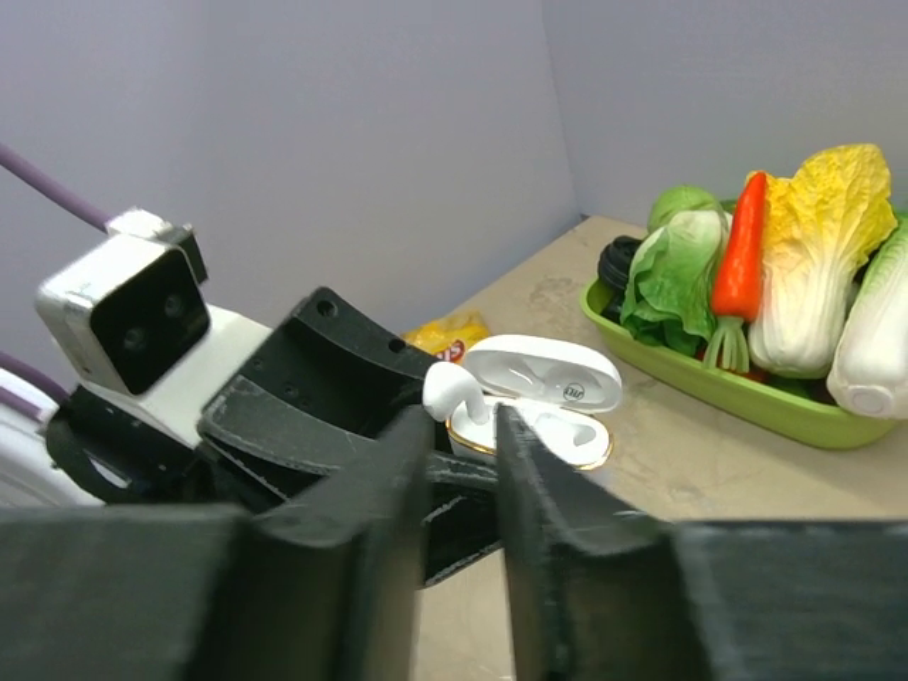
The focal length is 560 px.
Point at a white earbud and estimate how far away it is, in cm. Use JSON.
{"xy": [449, 386], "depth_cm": 16.9}
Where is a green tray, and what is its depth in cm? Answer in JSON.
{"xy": [802, 419], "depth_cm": 48.0}
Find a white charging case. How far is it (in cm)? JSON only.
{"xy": [556, 382], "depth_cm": 17.9}
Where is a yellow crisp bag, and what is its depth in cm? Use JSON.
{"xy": [451, 334], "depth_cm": 77.5}
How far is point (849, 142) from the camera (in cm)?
57.9
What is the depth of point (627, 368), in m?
0.666
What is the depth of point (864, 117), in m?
0.555
